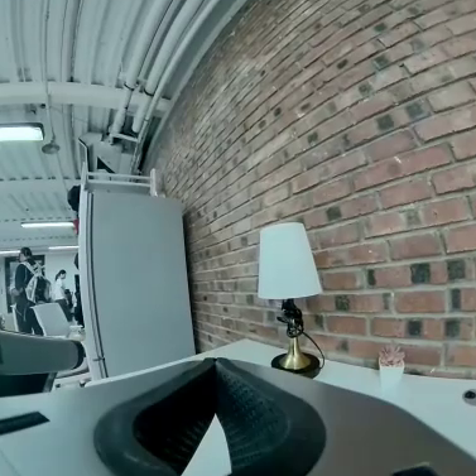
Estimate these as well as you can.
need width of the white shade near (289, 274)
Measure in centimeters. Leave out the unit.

12.8

